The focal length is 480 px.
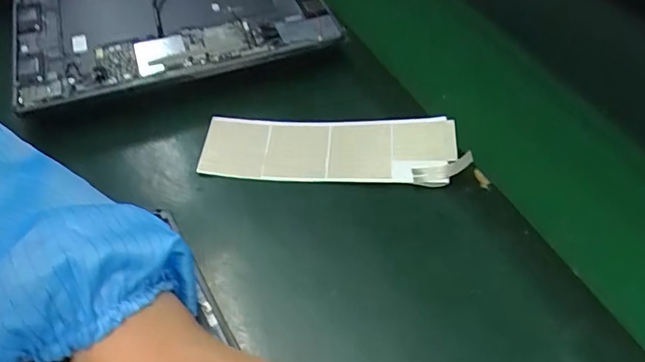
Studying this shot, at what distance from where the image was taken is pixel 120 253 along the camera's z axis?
18.9 cm

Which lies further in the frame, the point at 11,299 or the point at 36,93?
the point at 36,93

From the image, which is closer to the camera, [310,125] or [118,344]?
[118,344]

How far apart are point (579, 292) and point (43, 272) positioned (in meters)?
0.29

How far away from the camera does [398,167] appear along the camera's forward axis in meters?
0.33

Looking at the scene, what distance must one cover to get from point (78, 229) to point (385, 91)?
329 mm

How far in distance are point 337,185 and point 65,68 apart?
0.23m

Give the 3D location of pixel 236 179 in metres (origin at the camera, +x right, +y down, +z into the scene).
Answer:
(-0.061, -0.001, 0.337)

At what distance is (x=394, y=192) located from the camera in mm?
334

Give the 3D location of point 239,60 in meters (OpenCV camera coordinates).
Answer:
(-0.065, -0.094, 0.371)

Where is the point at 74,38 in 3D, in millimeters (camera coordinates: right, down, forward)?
(-200, -115, 382)

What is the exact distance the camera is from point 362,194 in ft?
1.10

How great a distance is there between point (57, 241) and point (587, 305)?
0.29m

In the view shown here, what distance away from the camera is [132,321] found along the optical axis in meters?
0.19

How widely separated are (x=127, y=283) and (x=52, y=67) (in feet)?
0.82

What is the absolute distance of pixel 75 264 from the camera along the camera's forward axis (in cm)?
17.9

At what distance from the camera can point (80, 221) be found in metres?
0.19

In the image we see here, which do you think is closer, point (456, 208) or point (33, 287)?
point (33, 287)

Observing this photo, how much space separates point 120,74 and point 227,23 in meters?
0.09

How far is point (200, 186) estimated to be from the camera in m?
0.35

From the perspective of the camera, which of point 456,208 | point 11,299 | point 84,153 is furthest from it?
point 84,153

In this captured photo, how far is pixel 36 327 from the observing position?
0.553ft

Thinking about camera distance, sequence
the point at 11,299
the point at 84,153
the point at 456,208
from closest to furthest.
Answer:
1. the point at 11,299
2. the point at 456,208
3. the point at 84,153
